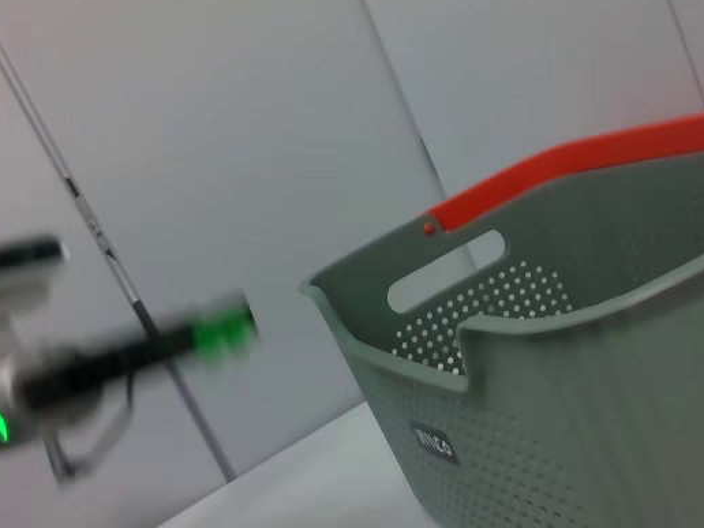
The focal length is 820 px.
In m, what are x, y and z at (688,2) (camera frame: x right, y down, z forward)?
(0.231, -0.180, 0.581)

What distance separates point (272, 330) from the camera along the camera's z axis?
89.4 centimetres

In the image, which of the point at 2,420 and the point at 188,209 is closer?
the point at 2,420

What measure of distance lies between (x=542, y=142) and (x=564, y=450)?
1.536 feet

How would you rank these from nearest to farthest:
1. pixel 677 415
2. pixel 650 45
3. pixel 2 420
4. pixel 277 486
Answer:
pixel 677 415, pixel 2 420, pixel 650 45, pixel 277 486

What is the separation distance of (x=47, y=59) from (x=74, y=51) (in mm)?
27

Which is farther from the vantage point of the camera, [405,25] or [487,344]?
[405,25]

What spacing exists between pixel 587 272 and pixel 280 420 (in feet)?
1.26

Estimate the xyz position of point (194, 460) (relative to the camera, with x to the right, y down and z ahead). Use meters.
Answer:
(-0.168, 0.209, 0.874)

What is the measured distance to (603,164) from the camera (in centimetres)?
63.8

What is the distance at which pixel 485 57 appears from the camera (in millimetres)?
787

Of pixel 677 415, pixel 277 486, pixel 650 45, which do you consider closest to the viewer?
pixel 677 415

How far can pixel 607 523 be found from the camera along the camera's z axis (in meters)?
0.35

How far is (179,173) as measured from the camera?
851 millimetres

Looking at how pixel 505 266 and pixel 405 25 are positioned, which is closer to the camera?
pixel 505 266

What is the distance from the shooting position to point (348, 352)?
0.54 m

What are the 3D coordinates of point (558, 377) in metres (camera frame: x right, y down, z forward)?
(0.082, 0.045, 0.330)

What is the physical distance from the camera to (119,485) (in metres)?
0.85

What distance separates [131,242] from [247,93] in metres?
0.20

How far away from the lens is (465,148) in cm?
87.3

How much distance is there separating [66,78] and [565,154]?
47.8 centimetres

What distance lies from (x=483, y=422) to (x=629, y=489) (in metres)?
0.08

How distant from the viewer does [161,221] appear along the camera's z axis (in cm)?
84.8
